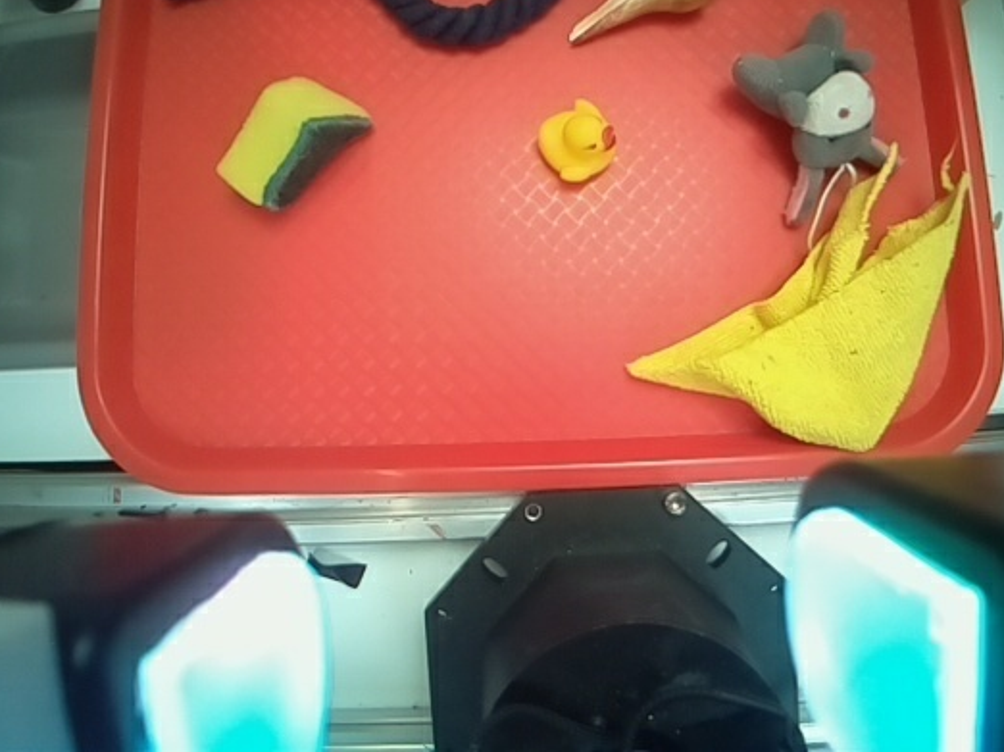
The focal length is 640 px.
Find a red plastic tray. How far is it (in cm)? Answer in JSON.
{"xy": [460, 404], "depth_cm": 27.8}
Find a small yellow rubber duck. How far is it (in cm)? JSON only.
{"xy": [576, 141], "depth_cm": 27.3}
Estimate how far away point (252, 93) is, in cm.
28.8
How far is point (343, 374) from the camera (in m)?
0.277
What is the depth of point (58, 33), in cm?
29.5
